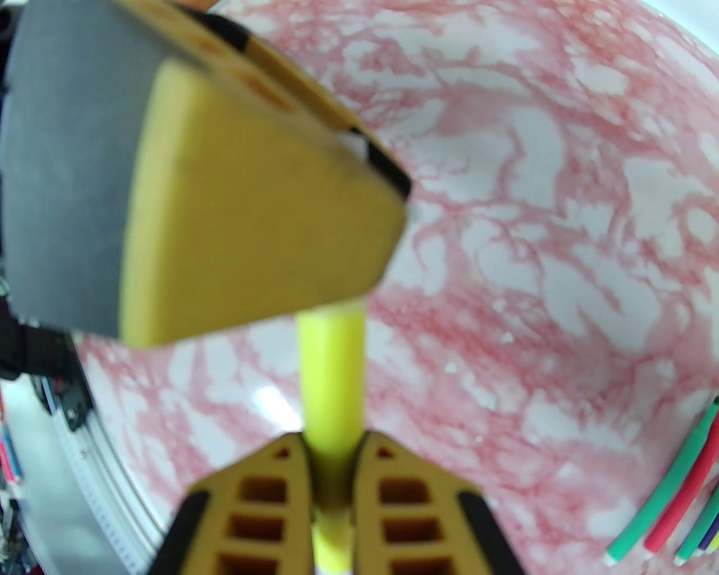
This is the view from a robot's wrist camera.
I'm trying to figure out if the surface at (296, 393) or the yellow pen at (331, 382) is closer to the camera. Which?

yellow pen at (331, 382)

how far away is the surface at (506, 162) from the camera in this shot
In m, please. Digits only.

0.218

If I'm looking through this camera, how far away is the surface at (436, 364), in m? Digits only.

0.205

Verify: the surface at (336, 550) has smaller depth from the camera than the surface at (497, 474).

yes

Check which of the surface at (617, 263) and the surface at (281, 43) is farther from the camera.

surface at (281, 43)

So how far is the surface at (436, 364) from the yellow pen at (331, 382), in m? Digits only.

0.146

How much is the distance from the surface at (336, 550) to the surface at (506, 162), in m? Digits only.

0.230

